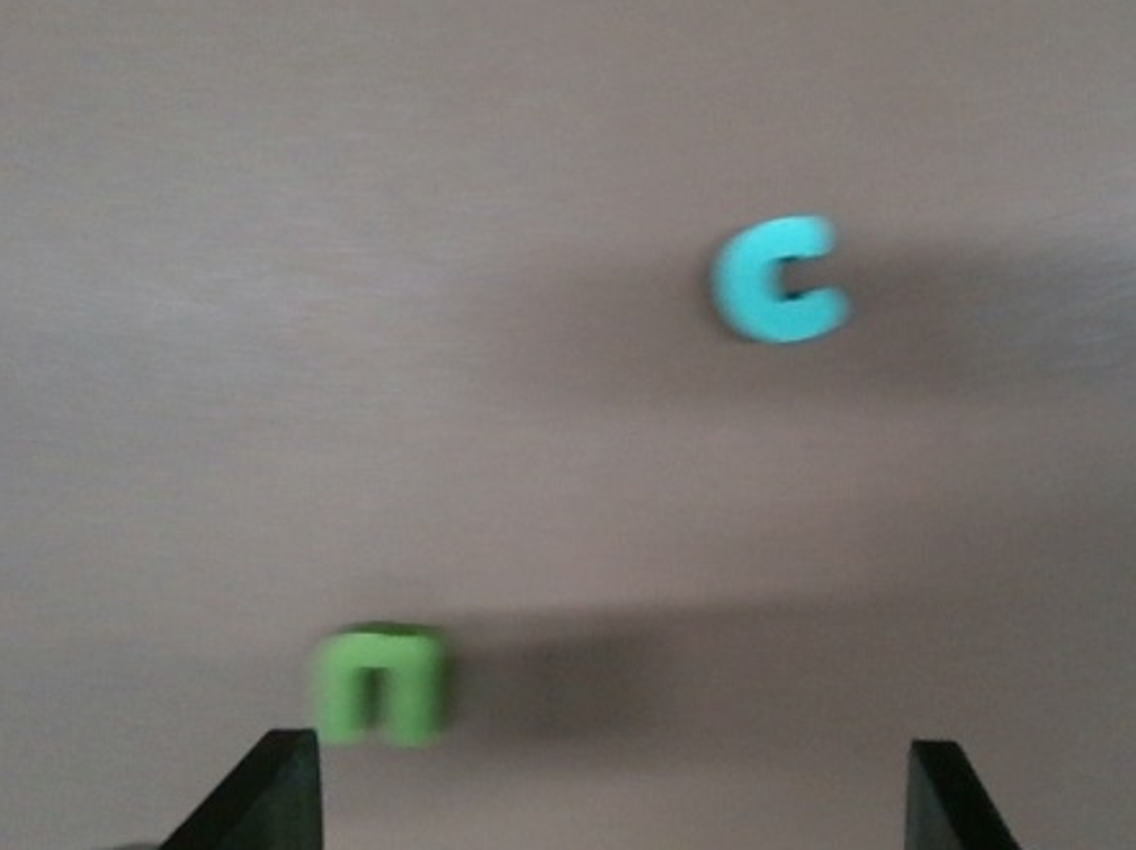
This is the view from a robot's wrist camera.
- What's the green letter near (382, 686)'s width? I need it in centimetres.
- 3 centimetres or so.
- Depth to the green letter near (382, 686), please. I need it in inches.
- It's roughly 8 inches from the lens.
